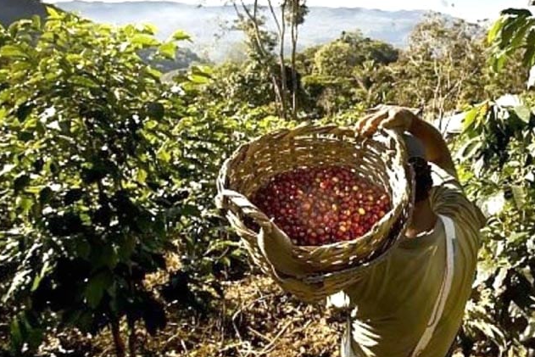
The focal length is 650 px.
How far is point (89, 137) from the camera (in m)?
2.424
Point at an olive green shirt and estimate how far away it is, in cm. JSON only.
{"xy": [417, 292], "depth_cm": 154.3}
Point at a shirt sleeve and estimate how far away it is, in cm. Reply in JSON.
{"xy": [454, 201], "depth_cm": 179.5}
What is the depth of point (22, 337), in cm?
244.7
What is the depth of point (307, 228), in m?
1.628
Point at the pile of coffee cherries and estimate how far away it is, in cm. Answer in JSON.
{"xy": [321, 203], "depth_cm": 171.5}
